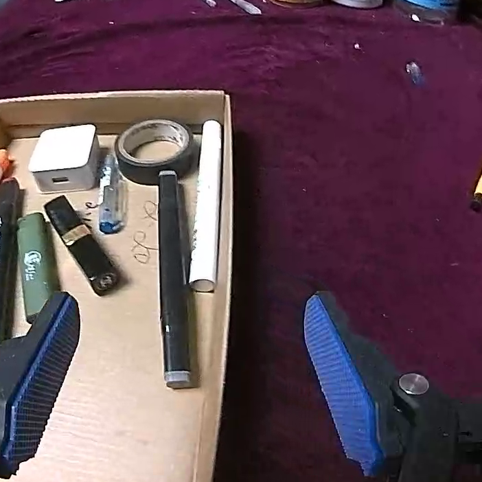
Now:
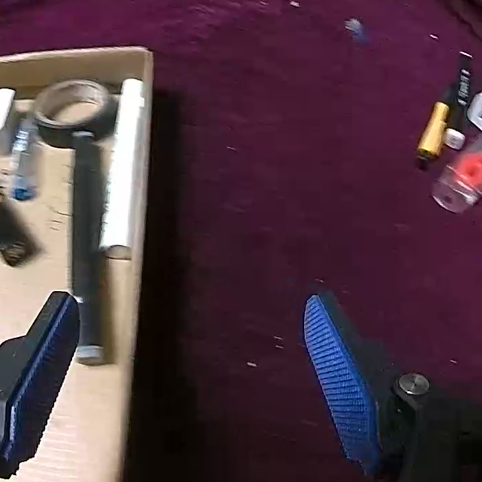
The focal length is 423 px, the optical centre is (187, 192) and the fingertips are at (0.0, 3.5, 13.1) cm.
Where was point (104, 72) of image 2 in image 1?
[185, 113]
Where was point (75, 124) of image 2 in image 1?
[159, 163]
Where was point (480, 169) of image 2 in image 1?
out of view
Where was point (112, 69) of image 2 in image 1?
[192, 111]
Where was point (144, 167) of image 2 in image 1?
[227, 206]
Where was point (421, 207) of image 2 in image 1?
[476, 249]
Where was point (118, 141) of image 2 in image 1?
[201, 181]
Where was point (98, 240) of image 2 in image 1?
[186, 275]
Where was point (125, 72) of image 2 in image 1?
[206, 114]
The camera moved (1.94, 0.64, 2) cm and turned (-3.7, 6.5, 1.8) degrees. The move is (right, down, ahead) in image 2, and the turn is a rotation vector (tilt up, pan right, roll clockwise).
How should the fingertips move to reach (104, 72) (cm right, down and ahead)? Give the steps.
In image 1: (185, 113)
Lens distortion: too large to triangulate
Depth ≈ 28.7 cm
Right of the camera ≈ -5.9 cm
Down from the camera ≈ -8.5 cm
Offset = (right, down, depth) − fingertips = (-5.9, -8.5, 28.7) − (0.0, 3.5, 13.1) = (-5.9, -12.0, 15.6) cm
Between the fingers? no
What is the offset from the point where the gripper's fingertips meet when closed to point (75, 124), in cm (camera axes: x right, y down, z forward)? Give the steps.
In image 1: (159, 163)
Lens distortion: too large to triangulate
Depth ≈ 25.8 cm
Right of the camera ≈ -7.1 cm
Down from the camera ≈ -4.3 cm
Offset = (right, down, depth) − fingertips = (-7.1, -4.3, 25.8) − (0.0, 3.5, 13.1) = (-7.1, -7.8, 12.7) cm
Between the fingers? no
